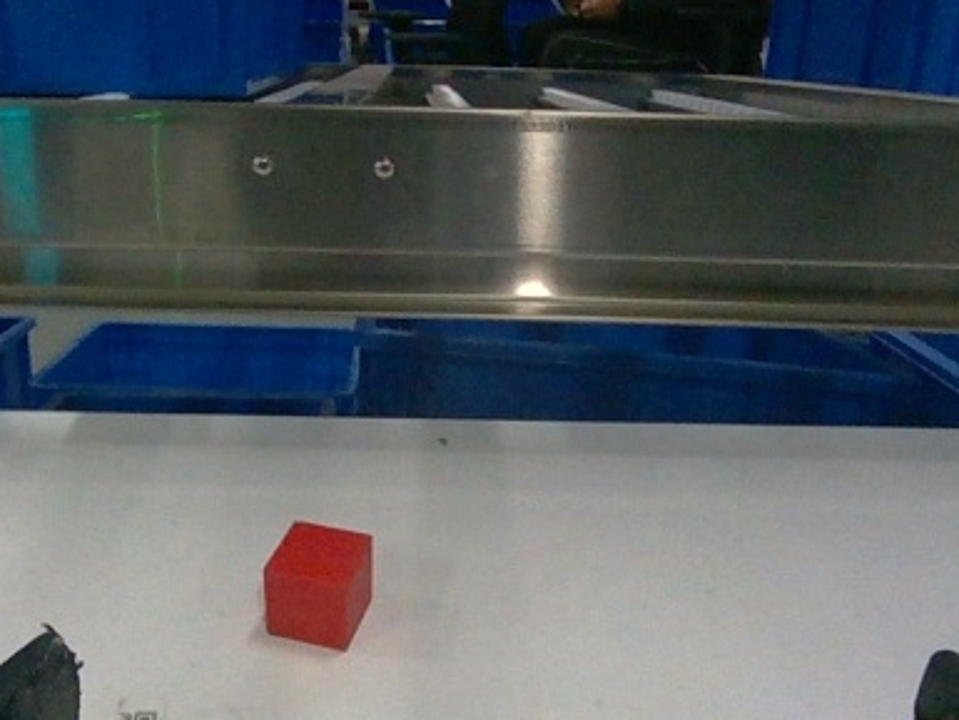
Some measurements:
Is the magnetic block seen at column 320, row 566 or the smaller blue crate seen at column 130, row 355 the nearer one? The magnetic block.
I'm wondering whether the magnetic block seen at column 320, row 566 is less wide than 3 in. Yep.
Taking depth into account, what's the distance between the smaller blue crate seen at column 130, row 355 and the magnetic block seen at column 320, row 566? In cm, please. Approximately 114 cm.
